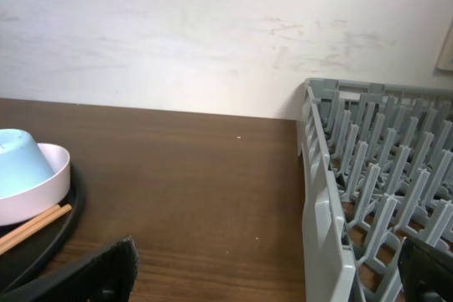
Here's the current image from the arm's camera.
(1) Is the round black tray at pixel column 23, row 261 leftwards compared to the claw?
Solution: yes
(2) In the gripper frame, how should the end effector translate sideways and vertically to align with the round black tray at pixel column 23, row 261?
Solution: You'd move 243 millimeters to the left and 144 millimeters down.
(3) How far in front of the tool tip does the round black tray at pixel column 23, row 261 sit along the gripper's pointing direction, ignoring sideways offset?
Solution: About 127 millimeters along the axis.
